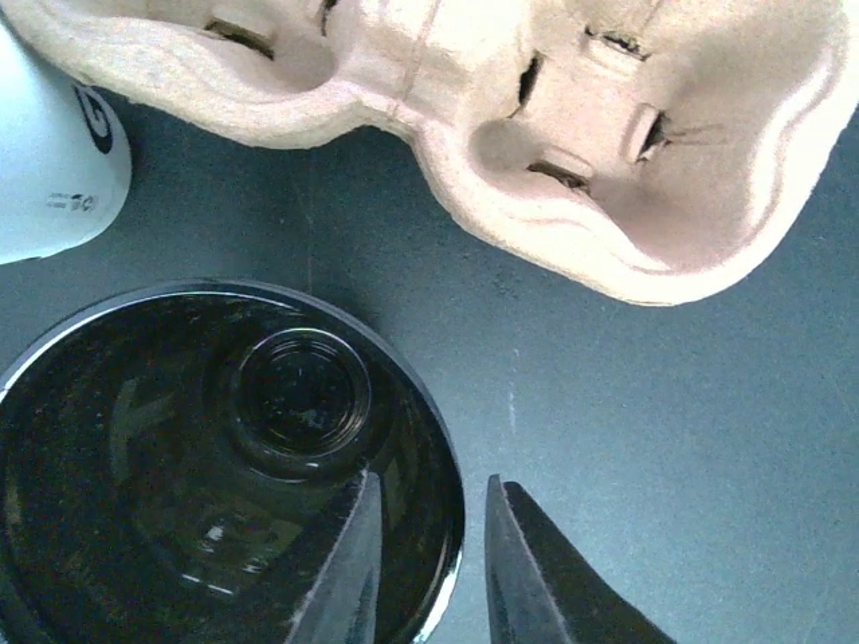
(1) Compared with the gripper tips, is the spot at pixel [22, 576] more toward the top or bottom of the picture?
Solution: The spot at pixel [22, 576] is closer to the bottom edge than the gripper tips.
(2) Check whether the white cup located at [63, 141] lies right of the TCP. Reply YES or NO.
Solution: NO
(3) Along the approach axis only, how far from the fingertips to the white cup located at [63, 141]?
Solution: Looking down the gripper's axis, the fingertips are behind the white cup located at [63, 141] by 66 millimeters.
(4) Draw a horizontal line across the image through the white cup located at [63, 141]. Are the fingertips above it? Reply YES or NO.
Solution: NO.
